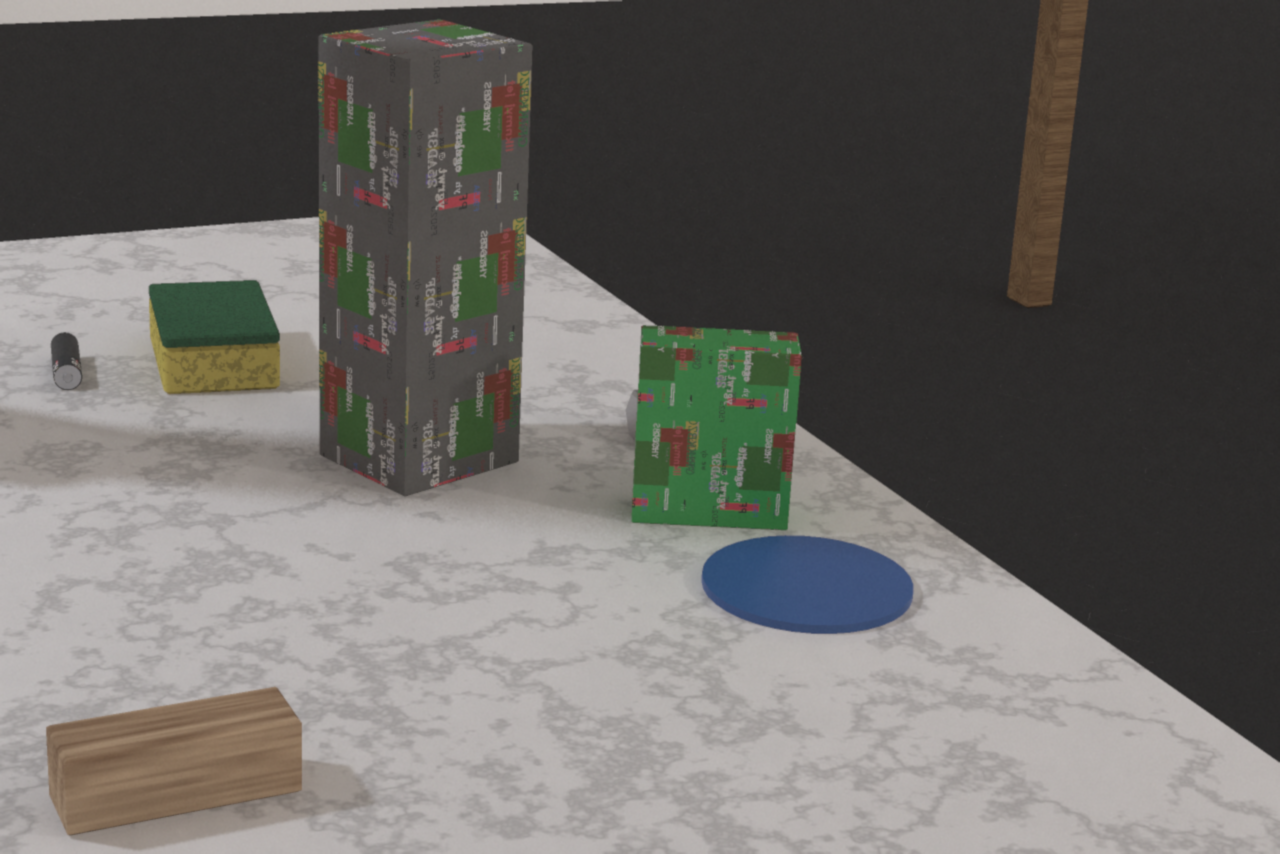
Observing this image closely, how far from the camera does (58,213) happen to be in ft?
12.211

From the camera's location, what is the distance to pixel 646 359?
0.988 m

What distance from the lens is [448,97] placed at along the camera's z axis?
97.9 centimetres

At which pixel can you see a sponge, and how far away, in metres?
(213,337), 1.133 metres

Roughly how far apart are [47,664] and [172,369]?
29.6 cm

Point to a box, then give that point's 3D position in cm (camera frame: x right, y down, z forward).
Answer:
(715,427), at (3.3, 0.0, 99.9)

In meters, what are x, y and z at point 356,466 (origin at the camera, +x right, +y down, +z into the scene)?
(-0.133, 0.018, 1.052)

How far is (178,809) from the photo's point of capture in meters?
0.763

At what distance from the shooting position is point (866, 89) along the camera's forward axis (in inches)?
193.69

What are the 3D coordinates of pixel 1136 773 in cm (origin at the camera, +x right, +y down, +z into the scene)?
(18.2, 12.7, 82.5)

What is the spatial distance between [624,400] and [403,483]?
0.173 meters

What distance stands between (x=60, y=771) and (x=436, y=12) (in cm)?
488.8

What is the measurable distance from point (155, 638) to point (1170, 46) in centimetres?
500.7

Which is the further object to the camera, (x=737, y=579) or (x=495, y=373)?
(x=495, y=373)

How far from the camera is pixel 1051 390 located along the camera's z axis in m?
3.151

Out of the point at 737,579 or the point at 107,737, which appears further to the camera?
the point at 737,579

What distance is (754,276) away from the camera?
358.6 centimetres

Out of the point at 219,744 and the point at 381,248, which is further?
the point at 381,248

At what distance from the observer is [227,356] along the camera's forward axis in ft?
3.735
